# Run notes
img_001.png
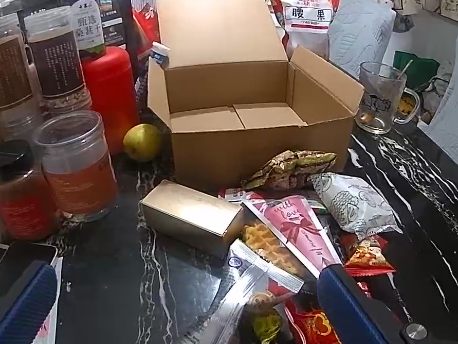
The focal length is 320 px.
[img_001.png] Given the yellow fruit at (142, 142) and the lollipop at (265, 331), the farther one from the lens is the yellow fruit.
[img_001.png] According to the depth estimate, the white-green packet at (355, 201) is 29 cm from the camera.
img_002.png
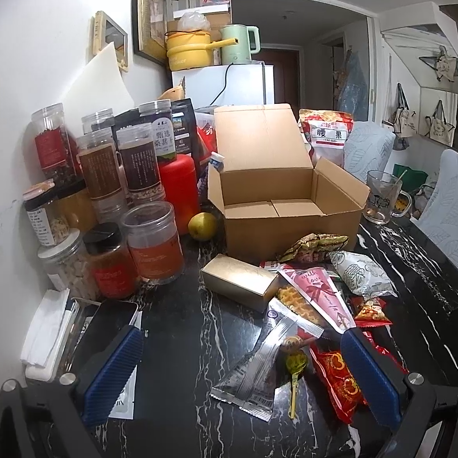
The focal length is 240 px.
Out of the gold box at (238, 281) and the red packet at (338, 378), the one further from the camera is the gold box.
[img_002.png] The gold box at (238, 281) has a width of 6 cm.
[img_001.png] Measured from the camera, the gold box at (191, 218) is 31 cm away.
